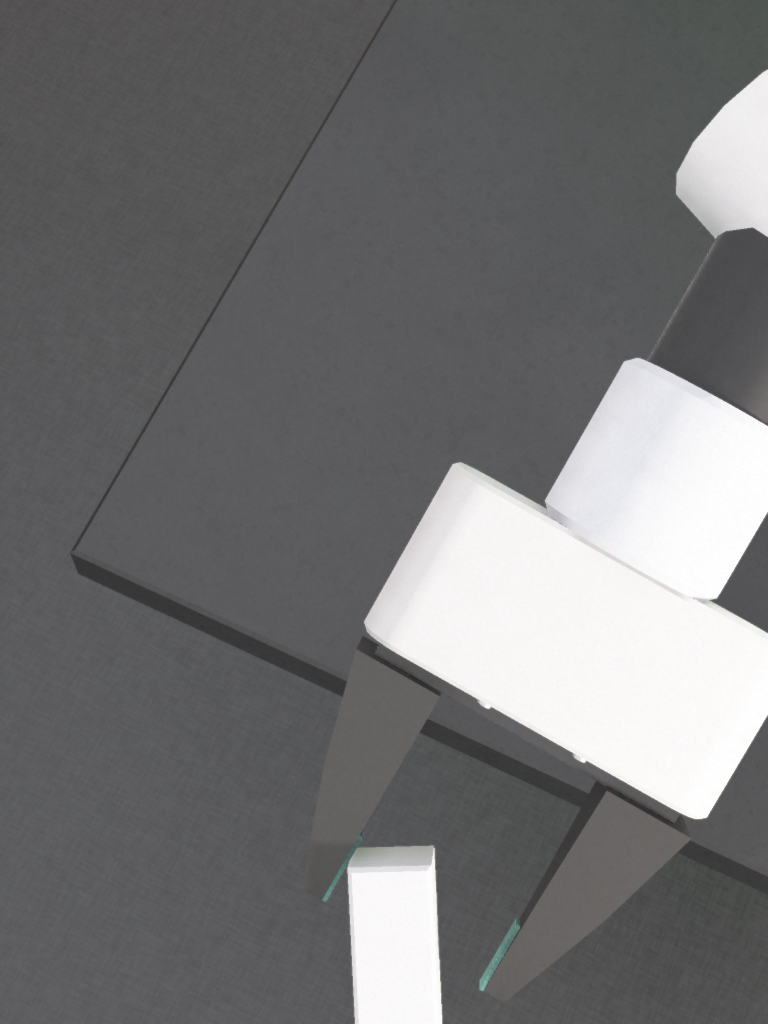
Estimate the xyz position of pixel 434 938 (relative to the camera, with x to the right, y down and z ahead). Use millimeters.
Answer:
(16, 135, 557)

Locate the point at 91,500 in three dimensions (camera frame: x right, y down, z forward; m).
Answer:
(-0.266, -0.010, 1.594)

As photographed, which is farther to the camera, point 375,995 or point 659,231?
point 659,231

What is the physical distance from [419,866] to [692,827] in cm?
20.6

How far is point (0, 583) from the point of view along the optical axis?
5.121 ft

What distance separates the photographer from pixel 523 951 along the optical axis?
1.843ft

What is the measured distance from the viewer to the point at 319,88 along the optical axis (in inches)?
69.83

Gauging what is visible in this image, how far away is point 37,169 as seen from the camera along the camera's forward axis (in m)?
1.728

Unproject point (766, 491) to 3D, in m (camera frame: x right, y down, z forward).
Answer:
(0.116, -0.006, 0.533)

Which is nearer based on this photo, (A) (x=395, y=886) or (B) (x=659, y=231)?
(A) (x=395, y=886)

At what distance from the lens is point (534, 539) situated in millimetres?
536

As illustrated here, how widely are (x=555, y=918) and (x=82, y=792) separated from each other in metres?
0.988

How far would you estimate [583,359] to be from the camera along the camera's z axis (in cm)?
80.7

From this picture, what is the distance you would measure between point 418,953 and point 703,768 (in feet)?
0.354

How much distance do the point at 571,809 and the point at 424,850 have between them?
3.097 ft

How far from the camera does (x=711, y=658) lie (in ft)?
1.758

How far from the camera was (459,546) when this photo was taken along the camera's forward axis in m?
0.538

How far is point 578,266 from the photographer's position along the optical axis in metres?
0.826

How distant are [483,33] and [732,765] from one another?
46.4cm

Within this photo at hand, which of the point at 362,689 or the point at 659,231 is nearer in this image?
the point at 362,689

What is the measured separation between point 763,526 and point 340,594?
0.624 ft
